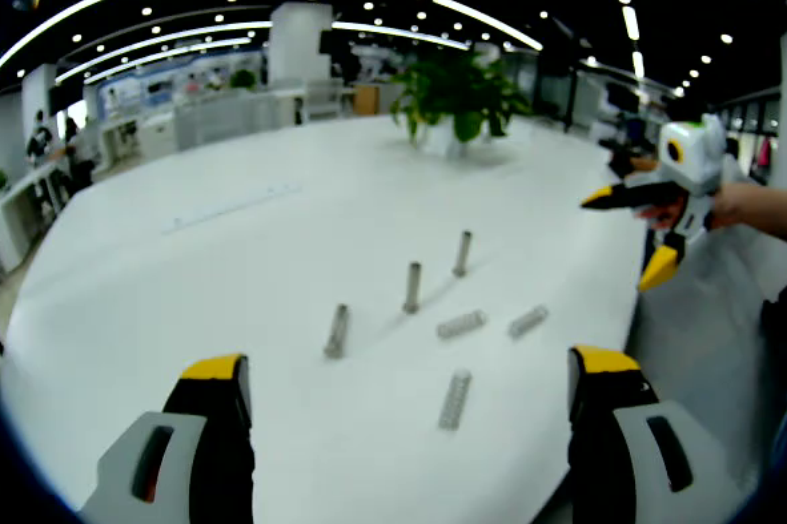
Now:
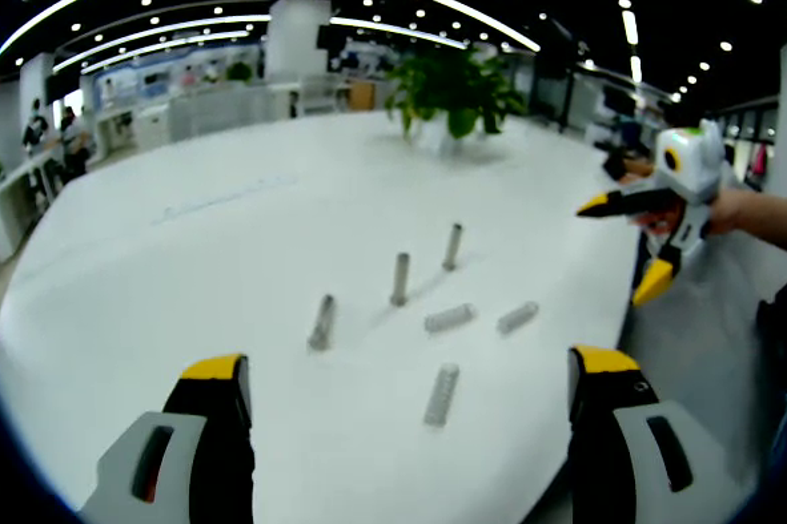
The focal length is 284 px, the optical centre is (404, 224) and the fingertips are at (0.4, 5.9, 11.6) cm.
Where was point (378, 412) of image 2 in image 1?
[392, 418]
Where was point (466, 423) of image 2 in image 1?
[477, 426]
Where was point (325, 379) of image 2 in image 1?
[338, 385]
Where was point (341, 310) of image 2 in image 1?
[355, 318]
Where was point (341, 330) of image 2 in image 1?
[355, 338]
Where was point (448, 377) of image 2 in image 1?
[460, 382]
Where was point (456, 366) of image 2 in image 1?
[468, 372]
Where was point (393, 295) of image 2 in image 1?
[405, 303]
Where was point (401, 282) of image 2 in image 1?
[413, 290]
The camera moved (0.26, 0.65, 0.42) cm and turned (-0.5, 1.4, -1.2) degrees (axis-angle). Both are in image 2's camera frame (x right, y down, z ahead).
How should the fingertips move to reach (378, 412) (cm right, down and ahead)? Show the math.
Same point in image 1: (392, 418)
Lens distortion: too large to triangulate
Depth by eye ≈ 17.5 cm
Right of the camera ≈ -1.9 cm
Down from the camera ≈ 13.9 cm
Offset = (right, down, depth) − fingertips = (-1.9, 13.9, 17.5) − (0.4, 5.9, 11.6) = (-2.3, 8.0, 5.9) cm
Between the fingers? no
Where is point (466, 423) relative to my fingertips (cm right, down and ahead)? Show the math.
Same point in image 1: (477, 426)
Lens distortion: too large to triangulate
Depth by eye ≈ 17.0 cm
Right of the camera ≈ 4.7 cm
Down from the camera ≈ 14.9 cm
Offset = (right, down, depth) − fingertips = (4.7, 14.9, 17.0) − (0.4, 5.9, 11.6) = (4.3, 9.0, 5.4) cm
Between the fingers? no
